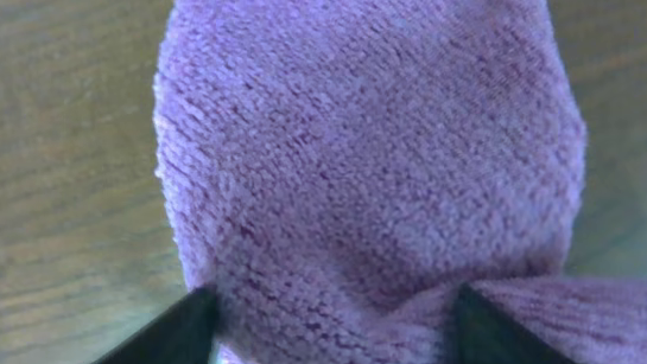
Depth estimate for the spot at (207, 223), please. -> 0.103 meters
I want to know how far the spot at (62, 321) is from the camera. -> 0.140 meters
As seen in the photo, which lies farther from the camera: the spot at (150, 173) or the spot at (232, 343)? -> the spot at (150, 173)
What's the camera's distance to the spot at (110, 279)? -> 0.139 meters
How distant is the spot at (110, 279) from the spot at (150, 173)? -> 0.041 meters
